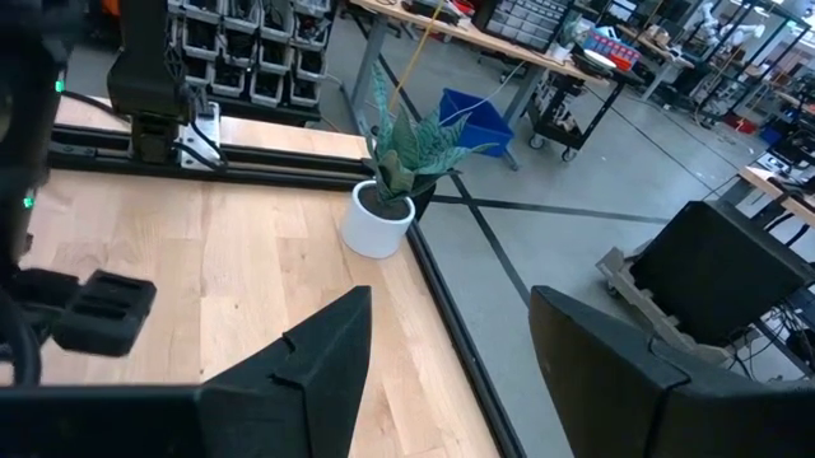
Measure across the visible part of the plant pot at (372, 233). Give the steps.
Actual size ≈ 8.7 cm
Edges: (348, 208), (403, 235)
Size in pixels = √((403 - 348)² + (235 - 208)²) = 61 px
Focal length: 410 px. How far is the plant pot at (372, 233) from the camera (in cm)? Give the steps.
Depth = focal length · actual size / size in pixels = 410 · 8.7 / 61 = 58.5 cm
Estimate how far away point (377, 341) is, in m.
0.51
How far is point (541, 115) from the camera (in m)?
3.36
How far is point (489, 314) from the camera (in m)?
1.81
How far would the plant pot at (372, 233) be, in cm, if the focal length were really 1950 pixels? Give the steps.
Depth = focal length · actual size / size in pixels = 1950 · 8.7 / 61 = 278.1 cm
